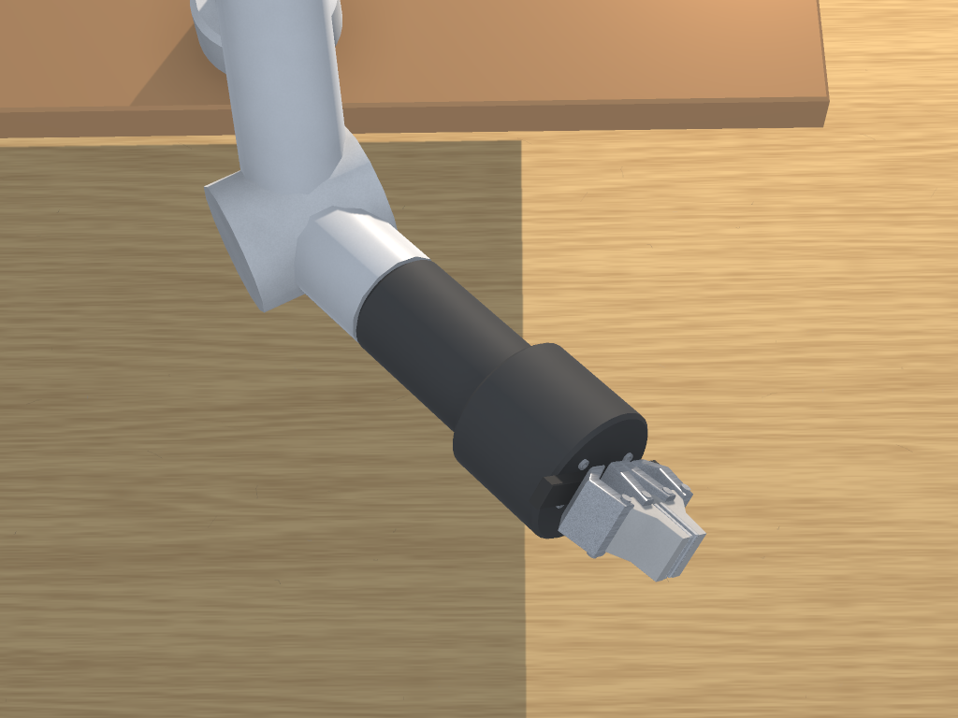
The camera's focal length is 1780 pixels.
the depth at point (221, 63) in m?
Approx. 1.03 m.
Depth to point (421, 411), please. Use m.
Approx. 1.70 m.
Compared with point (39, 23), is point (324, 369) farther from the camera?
Yes.
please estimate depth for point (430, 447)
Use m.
Approx. 1.69 m.
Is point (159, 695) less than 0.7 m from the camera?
No.
